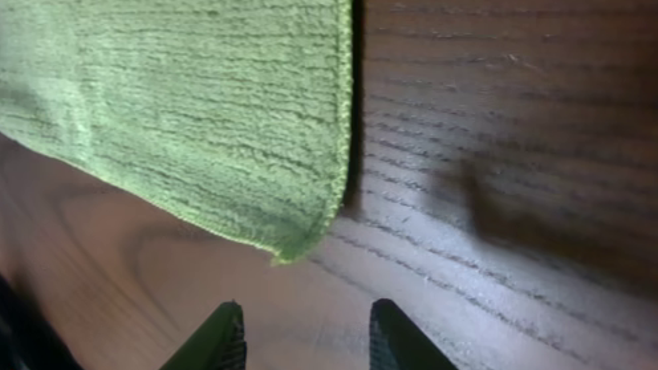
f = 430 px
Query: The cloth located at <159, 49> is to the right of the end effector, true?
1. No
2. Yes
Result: 1
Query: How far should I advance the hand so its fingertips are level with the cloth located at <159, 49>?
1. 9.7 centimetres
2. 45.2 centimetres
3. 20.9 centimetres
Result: 1
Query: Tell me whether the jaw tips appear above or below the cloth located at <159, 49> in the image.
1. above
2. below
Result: 2
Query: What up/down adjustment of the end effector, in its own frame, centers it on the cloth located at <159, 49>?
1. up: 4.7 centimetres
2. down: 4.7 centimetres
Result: 1
